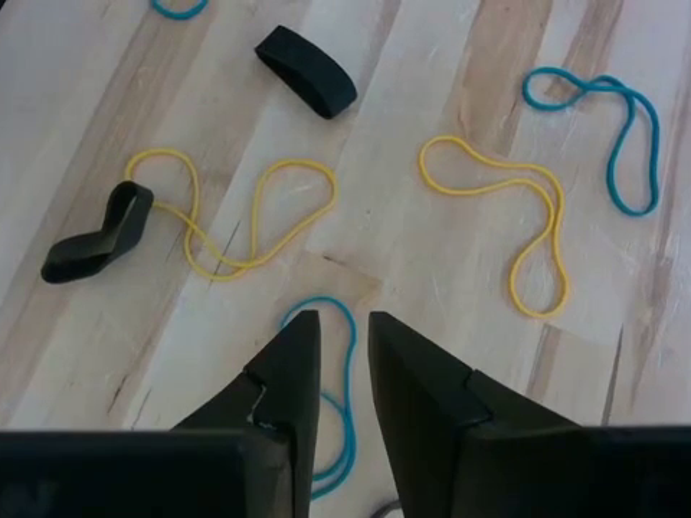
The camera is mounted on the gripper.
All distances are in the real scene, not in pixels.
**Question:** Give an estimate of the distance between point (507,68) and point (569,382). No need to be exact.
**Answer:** 178 millimeters

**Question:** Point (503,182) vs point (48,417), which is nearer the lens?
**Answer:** point (48,417)

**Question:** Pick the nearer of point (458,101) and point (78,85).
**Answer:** point (78,85)

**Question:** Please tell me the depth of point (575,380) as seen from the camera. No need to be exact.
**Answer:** 250 millimeters

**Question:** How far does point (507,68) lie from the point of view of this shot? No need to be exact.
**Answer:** 279 millimeters

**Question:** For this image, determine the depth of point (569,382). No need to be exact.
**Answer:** 249 millimeters

